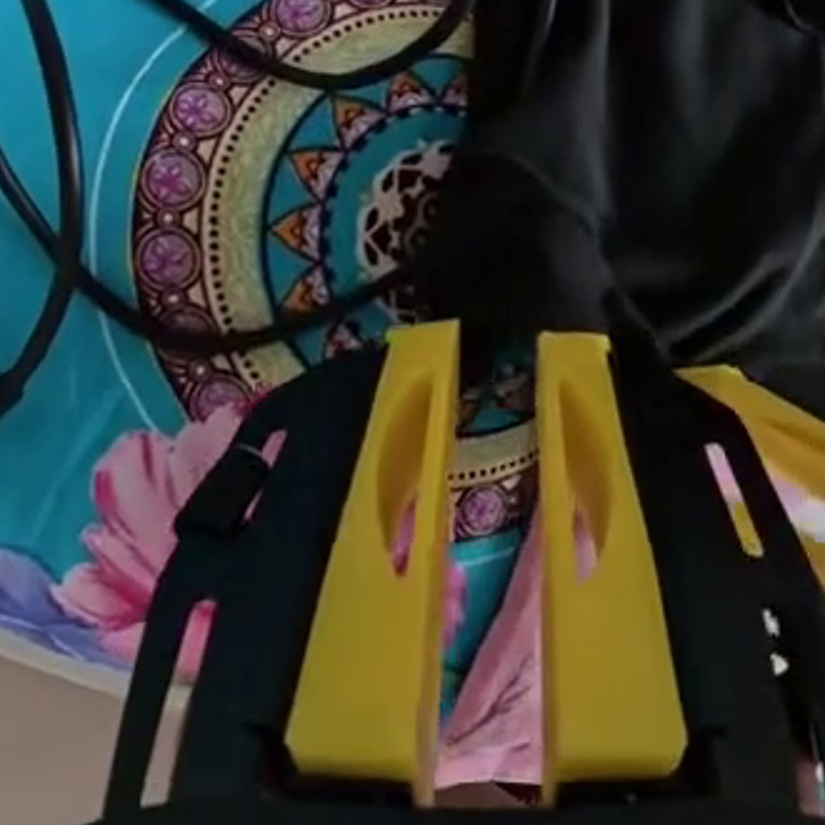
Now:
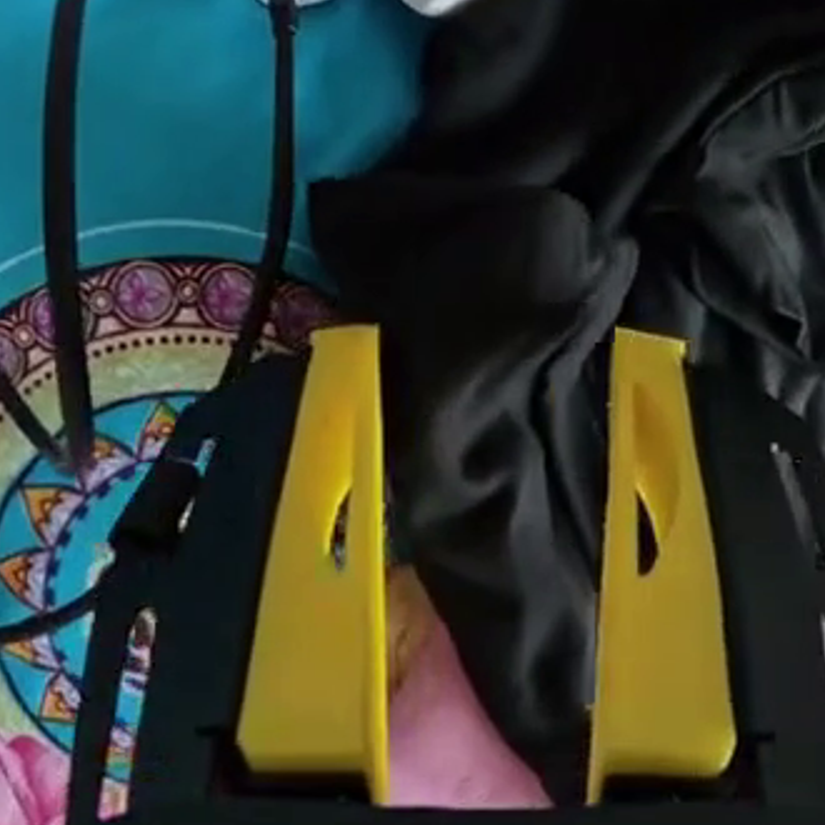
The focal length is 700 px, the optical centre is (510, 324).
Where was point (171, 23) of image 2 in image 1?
out of view
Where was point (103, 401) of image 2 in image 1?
[348, 71]
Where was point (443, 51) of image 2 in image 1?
moved
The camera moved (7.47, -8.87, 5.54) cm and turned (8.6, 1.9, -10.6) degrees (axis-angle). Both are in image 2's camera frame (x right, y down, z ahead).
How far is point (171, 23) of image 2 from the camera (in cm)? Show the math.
In image 1: out of view, so can't triangulate
Depth by eye ≈ 20.8 cm
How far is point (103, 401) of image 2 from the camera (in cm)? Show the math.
In image 1: (348, 71)
Lens distortion: too large to triangulate
Depth by eye ≈ 19.3 cm
